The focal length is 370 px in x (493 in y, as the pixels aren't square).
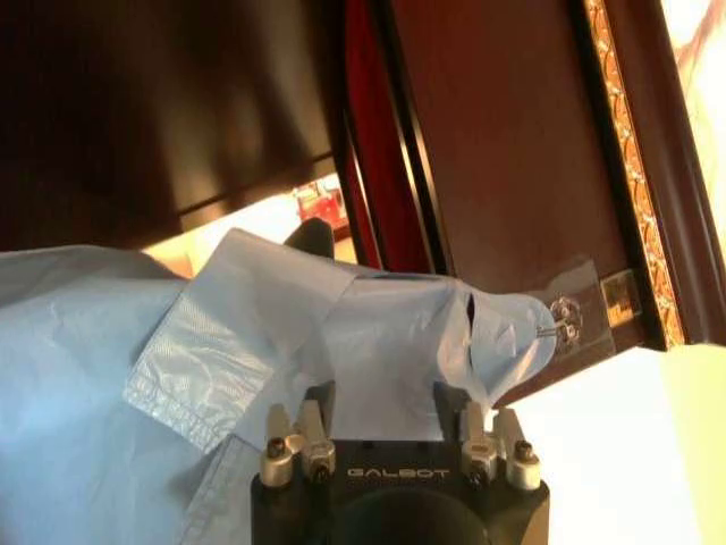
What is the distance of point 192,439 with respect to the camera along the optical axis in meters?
0.212

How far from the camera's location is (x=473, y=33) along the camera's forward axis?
10.12 inches

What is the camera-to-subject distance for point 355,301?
220 mm

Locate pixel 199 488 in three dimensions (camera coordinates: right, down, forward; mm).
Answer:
(-96, 90, 209)

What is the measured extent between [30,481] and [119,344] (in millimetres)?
85

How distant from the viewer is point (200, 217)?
1.326 meters

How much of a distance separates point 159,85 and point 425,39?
539mm

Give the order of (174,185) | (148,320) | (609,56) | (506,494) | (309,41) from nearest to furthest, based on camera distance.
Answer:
(506,494) → (148,320) → (609,56) → (309,41) → (174,185)

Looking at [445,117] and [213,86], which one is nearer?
[445,117]

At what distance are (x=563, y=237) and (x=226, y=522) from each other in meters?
0.253

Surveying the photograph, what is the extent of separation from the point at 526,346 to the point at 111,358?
0.248 metres

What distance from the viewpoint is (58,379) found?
204 mm

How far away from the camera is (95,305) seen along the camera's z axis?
19.7 cm

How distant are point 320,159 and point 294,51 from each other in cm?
63.3

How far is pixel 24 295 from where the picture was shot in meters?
0.198

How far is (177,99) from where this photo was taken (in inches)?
26.29

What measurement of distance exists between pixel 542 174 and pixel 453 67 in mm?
84

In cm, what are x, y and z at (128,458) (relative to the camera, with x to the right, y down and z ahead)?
(-14.1, 8.0, 21.5)

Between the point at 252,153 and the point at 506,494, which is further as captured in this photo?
the point at 252,153

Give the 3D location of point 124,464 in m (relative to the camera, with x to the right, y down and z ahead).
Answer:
(-0.144, 0.083, 0.216)

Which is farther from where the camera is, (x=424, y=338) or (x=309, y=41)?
(x=309, y=41)

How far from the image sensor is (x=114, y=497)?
0.216 meters

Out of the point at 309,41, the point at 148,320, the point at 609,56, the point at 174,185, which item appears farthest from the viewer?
the point at 174,185
